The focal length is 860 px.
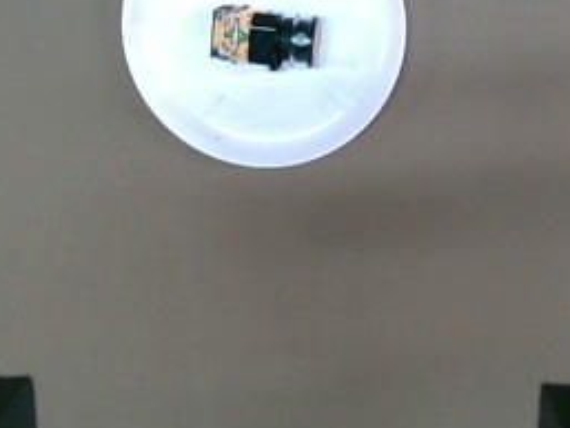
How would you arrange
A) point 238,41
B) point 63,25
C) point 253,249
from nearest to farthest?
1. point 238,41
2. point 63,25
3. point 253,249

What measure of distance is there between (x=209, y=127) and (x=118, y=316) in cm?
15.8

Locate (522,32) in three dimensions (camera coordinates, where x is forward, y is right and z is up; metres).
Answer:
(0.552, 0.158, 0.121)

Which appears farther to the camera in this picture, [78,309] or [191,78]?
[78,309]

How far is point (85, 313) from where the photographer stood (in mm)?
647

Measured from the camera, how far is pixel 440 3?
551 millimetres

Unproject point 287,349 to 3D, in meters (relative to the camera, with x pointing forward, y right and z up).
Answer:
(0.641, 0.003, -0.096)

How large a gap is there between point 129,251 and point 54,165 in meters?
0.080

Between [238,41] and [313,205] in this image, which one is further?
[313,205]

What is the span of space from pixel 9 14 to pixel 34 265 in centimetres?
17.9

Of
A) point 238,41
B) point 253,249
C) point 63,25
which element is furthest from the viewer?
point 253,249

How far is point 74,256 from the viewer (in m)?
0.633

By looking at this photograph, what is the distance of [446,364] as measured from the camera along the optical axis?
634mm

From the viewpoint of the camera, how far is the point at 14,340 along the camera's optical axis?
2.162 ft

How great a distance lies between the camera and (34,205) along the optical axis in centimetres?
62.4

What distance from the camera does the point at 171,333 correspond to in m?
0.646

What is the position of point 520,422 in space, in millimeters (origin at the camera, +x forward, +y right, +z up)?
(644, 173, -151)

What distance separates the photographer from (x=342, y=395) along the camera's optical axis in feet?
2.131

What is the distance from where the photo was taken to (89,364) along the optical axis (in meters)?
0.660

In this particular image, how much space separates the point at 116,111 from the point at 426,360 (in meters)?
0.283

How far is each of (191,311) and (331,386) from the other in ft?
0.379

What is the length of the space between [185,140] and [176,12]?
86mm

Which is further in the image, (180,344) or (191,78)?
(180,344)
